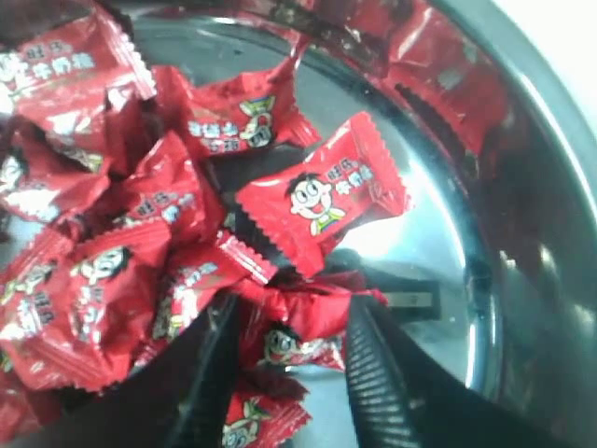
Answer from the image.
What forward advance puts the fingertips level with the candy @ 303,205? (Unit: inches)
0.7 inches
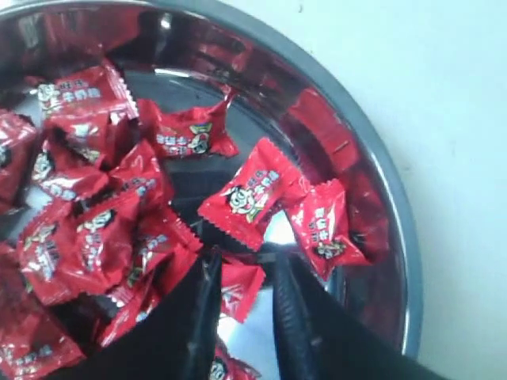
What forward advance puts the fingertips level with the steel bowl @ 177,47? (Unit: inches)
2.9 inches
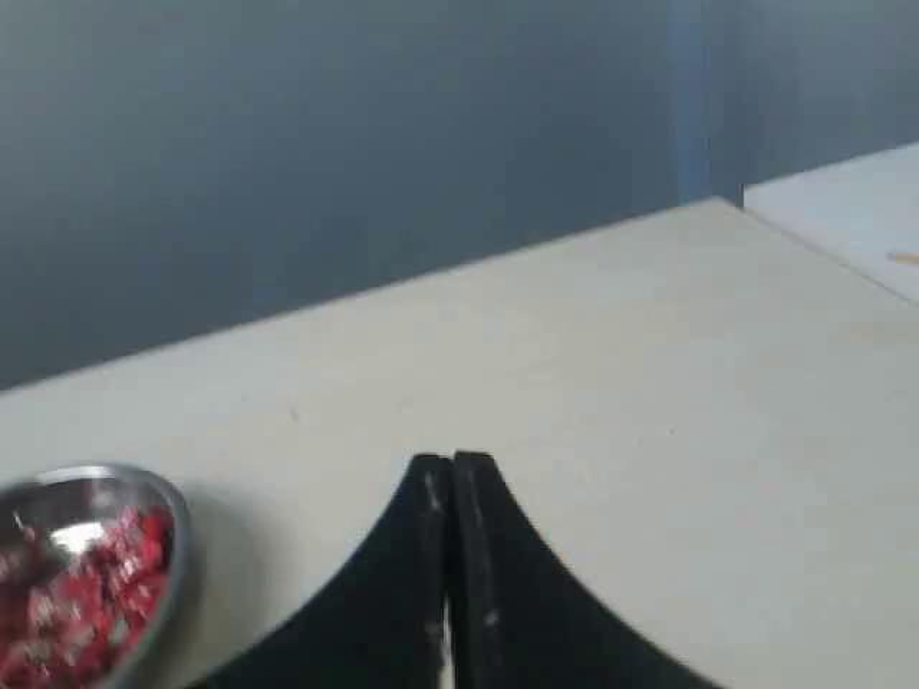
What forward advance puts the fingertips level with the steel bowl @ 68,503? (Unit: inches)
10.6 inches
